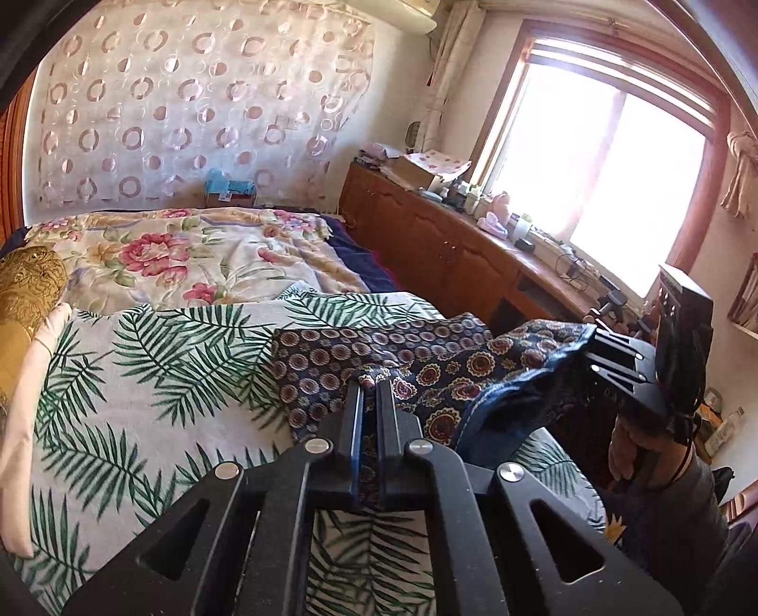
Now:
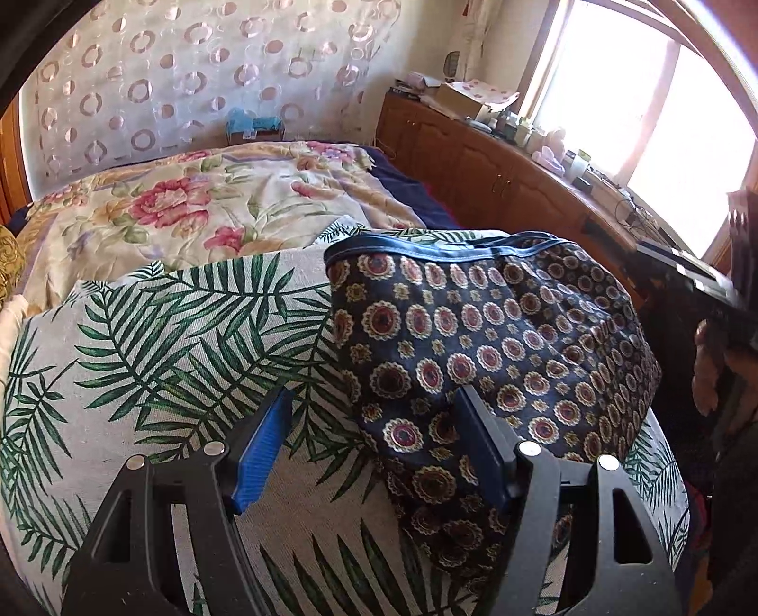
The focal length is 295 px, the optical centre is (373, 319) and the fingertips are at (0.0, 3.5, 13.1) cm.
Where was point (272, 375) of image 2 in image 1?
[234, 367]
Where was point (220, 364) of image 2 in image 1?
[205, 360]
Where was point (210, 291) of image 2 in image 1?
[201, 322]
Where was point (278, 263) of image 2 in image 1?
[241, 310]
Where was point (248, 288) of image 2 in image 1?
[223, 323]
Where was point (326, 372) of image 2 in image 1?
[264, 369]
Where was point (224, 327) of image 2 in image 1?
[209, 342]
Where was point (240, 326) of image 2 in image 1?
[218, 342]
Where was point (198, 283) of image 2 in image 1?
[194, 317]
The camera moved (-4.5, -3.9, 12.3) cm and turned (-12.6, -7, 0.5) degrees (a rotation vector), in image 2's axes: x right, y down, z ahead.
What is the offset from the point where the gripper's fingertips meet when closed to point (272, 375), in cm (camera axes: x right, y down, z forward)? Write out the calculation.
Match in image 1: (234, 367)
Lens distortion: too large to triangulate
Estimated depth ≈ 14.1 cm
Right of the camera ≈ -5.1 cm
Down from the camera ≈ 2.8 cm
Offset = (right, down, depth) - fingertips = (-5.1, 2.8, 14.1) - (0.0, 3.5, 13.1) = (-5.1, -0.7, 1.0) cm
Would closing now pinch that exact spot? no
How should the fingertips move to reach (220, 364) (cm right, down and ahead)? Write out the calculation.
Match in image 1: (205, 360)
Lens distortion: too large to triangulate
Estimated depth ≈ 13.6 cm
Right of the camera ≈ -7.9 cm
Down from the camera ≈ 2.3 cm
Offset = (right, down, depth) - fingertips = (-7.9, 2.3, 13.6) - (0.0, 3.5, 13.1) = (-7.9, -1.2, 0.5) cm
Would closing now pinch that exact spot? no
